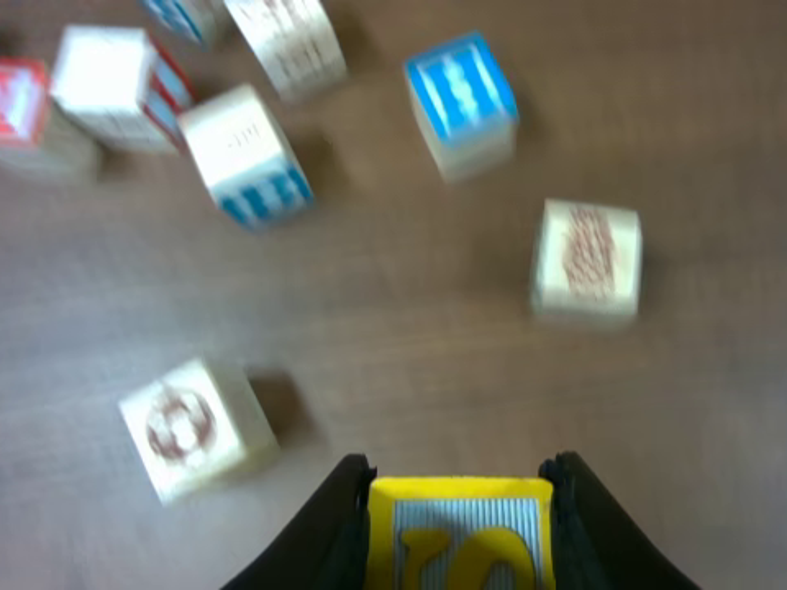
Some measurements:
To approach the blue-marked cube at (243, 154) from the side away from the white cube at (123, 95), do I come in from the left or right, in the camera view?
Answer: Right.
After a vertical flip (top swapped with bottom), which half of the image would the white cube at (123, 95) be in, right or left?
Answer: Left.
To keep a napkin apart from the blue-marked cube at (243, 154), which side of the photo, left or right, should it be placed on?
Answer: Right.
